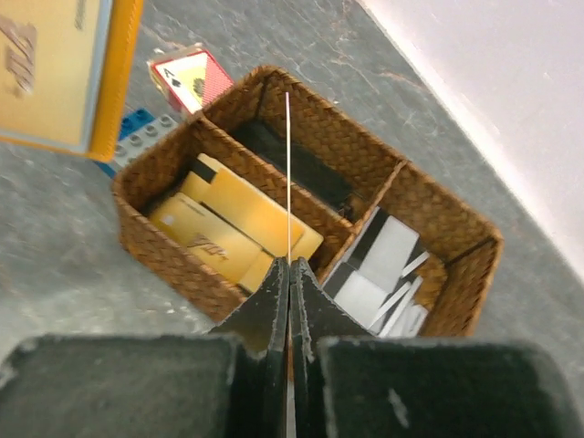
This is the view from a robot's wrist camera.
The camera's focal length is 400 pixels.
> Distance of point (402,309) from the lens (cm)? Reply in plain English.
Depth: 33.9 cm.
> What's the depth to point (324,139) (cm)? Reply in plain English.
The camera is 37.6 cm from point (324,139).
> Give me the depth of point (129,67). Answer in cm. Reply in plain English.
18.0 cm, roughly.
